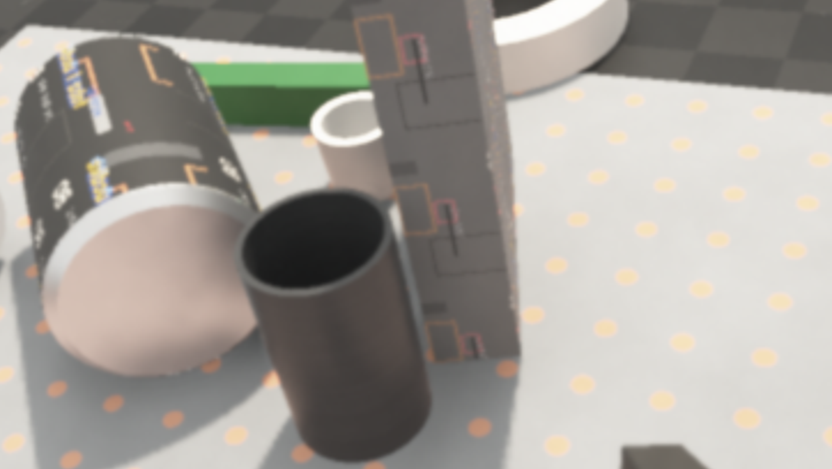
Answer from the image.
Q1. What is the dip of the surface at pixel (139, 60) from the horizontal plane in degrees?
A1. 27°

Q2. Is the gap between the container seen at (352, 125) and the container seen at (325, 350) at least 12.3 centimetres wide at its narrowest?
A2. no

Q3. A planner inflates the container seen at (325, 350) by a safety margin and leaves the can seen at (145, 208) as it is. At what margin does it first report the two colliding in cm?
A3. 1.9 centimetres

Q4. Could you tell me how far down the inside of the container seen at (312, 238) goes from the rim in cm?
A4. 6.2 centimetres

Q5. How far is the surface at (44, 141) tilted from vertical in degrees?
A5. 54°

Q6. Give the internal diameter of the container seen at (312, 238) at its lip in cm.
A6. 4.0 centimetres

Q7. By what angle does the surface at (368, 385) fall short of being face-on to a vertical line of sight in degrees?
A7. 89°

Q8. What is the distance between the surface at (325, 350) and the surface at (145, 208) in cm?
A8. 7.1 centimetres

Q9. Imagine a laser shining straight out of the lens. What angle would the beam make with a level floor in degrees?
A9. 40°

